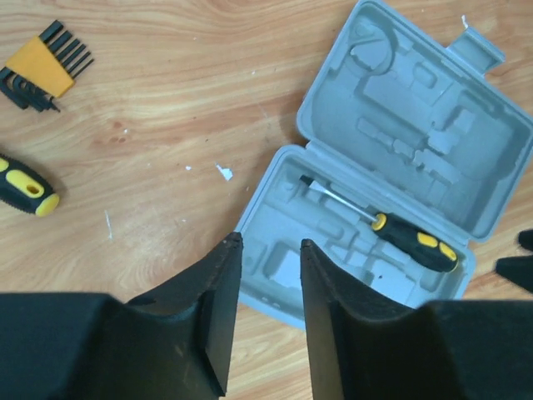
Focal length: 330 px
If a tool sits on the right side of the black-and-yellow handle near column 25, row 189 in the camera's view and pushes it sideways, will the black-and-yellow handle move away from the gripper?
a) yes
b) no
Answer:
a
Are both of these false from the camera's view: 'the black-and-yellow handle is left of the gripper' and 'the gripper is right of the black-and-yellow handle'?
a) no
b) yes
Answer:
a
